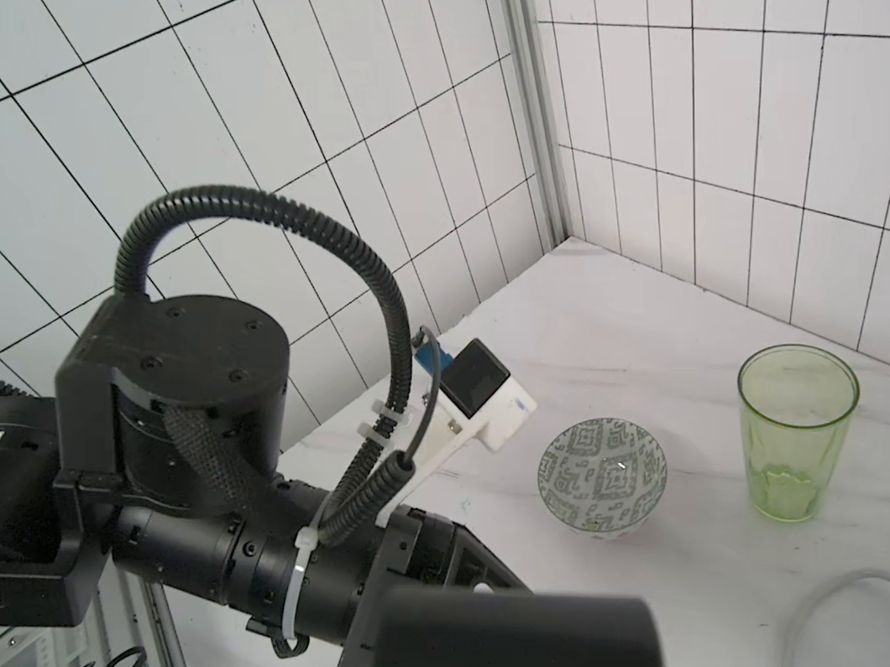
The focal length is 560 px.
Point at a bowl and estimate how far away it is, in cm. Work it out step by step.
Pixel: (604, 472)
Endpoints: (568, 526), (636, 424)
Apparent span = sqrt((636 - 568)^2 + (526 - 424)^2) = 123 px
Actual span ≈ 11.2 cm
Distance from the camera = focal length * actual span / apparent span = 560 * 11.2 / 123 = 51.0 cm
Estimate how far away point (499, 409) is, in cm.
26.5
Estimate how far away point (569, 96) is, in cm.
76.0
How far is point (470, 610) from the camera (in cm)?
6.7
